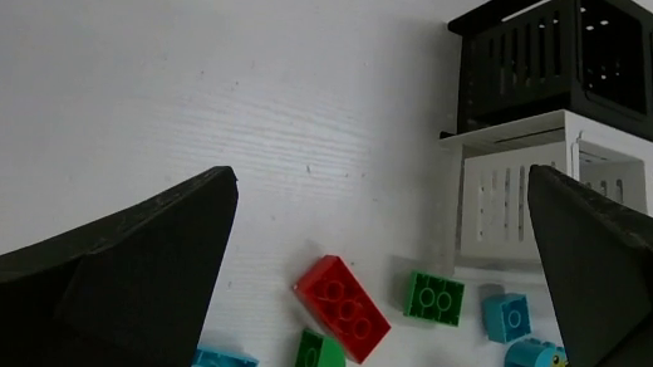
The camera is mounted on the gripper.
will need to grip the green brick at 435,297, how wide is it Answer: 1.2 in.
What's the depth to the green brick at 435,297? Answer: 14.1 in.
